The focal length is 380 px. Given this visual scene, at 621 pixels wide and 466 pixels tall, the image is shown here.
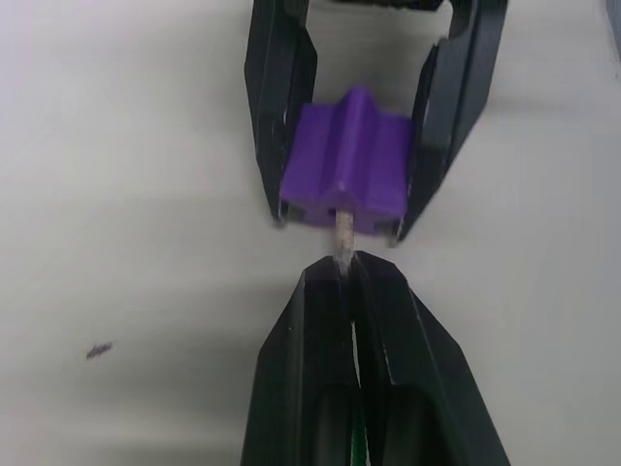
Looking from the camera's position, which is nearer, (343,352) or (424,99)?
(343,352)

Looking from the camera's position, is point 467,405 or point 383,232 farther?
point 383,232

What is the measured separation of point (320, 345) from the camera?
0.062m

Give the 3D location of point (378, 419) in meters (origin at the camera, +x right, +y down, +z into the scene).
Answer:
(0.011, 0.030, 0.060)

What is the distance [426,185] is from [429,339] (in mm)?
43

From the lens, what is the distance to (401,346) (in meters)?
0.061

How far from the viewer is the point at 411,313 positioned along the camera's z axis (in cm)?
6.7

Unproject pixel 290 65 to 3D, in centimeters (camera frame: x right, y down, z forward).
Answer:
(-0.5, -4.2, 9.7)

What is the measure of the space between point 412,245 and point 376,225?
0.012 meters

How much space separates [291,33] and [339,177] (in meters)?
0.041

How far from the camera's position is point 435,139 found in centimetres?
9.2

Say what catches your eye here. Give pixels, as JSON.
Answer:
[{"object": "lace", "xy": [342, 243]}]

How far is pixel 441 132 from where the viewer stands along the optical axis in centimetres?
9.2

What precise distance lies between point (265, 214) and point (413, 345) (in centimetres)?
6.5

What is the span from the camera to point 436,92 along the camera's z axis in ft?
0.298

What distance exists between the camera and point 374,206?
0.094 m

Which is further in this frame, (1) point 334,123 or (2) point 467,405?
(1) point 334,123

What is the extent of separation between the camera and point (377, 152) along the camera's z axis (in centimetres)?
9.8
